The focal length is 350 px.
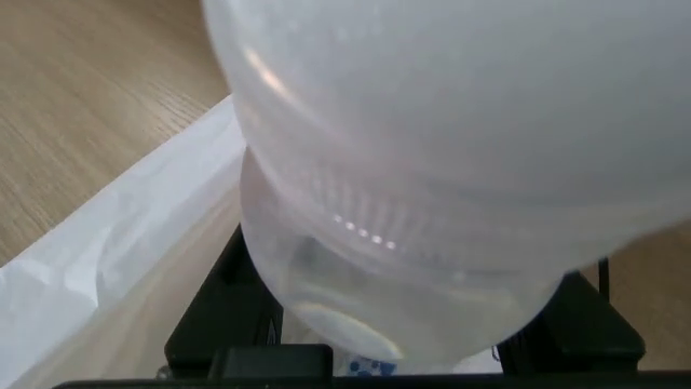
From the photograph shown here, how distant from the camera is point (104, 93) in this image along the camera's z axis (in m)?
0.341

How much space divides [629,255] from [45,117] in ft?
1.619

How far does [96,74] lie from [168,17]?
10.2 centimetres

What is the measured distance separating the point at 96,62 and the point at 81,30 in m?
0.063

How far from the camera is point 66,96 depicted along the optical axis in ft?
1.116

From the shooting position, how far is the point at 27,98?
34.1cm

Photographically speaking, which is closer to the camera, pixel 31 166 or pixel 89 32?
pixel 31 166

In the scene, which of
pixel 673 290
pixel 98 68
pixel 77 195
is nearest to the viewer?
pixel 673 290

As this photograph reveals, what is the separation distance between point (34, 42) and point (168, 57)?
16.0cm

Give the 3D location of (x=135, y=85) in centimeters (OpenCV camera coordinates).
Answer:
(-20.4, -10.3, 34.4)

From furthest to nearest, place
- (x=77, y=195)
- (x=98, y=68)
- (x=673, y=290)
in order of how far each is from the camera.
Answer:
(x=98, y=68)
(x=77, y=195)
(x=673, y=290)

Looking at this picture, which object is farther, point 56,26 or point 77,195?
point 56,26

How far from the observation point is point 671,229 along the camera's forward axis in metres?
0.247

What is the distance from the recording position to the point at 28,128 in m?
0.322

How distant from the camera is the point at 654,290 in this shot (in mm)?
228

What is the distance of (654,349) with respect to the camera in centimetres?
21.2

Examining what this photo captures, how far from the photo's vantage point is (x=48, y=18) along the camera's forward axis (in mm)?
404

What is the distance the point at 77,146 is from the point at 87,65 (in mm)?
108

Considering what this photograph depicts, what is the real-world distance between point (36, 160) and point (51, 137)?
25mm

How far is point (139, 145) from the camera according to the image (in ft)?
1.009

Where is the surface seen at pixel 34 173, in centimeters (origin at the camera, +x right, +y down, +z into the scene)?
(-26.1, -1.5, 29.6)

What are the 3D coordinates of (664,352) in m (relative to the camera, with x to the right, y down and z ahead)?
(0.191, 0.096, 0.211)
